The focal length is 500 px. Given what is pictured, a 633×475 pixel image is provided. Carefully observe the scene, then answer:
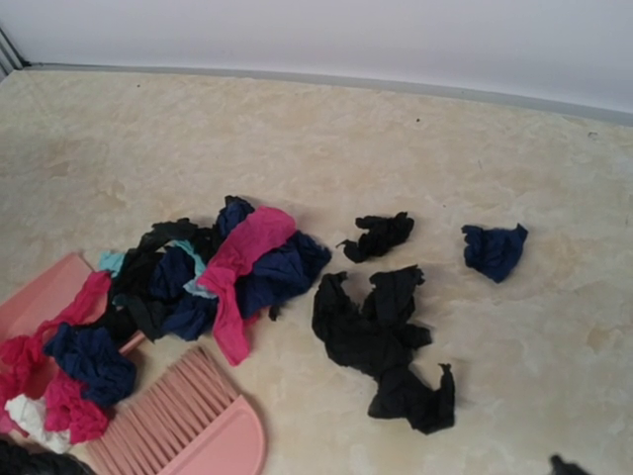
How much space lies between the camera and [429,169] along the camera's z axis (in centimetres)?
45.6

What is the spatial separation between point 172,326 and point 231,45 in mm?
393

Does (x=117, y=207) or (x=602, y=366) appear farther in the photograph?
(x=117, y=207)

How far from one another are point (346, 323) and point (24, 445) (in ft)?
0.939

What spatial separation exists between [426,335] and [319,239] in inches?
5.07

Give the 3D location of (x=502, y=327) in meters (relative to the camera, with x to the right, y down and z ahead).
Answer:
(0.140, 0.065, 0.352)

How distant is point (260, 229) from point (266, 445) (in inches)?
6.58

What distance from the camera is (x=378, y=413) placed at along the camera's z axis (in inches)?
12.91

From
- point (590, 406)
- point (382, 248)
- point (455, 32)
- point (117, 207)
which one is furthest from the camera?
point (117, 207)

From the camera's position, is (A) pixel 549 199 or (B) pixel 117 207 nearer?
(A) pixel 549 199

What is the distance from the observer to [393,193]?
448 mm

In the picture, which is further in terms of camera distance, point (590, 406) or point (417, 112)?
point (417, 112)

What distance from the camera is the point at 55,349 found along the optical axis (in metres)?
0.356

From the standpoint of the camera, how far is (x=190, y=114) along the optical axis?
0.586 m

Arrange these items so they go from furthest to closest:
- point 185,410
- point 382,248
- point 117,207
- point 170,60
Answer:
point 170,60 → point 117,207 → point 382,248 → point 185,410

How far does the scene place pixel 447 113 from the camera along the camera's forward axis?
0.497m

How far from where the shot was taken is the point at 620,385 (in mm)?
306

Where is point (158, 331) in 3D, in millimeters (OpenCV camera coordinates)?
(-118, 72, 378)

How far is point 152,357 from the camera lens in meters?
0.395

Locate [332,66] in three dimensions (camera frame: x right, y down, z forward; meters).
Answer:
(0.025, -0.203, 0.582)

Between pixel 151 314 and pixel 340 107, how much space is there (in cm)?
29.5

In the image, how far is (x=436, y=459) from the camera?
12.05 inches

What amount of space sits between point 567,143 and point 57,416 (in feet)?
1.619
